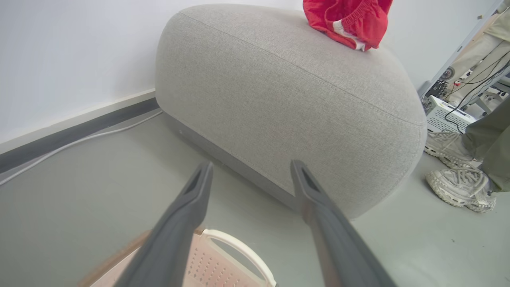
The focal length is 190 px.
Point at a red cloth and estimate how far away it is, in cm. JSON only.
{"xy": [361, 14], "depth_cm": 32.6}
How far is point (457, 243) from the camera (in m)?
0.591
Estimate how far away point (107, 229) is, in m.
0.354
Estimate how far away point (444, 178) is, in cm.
73.4
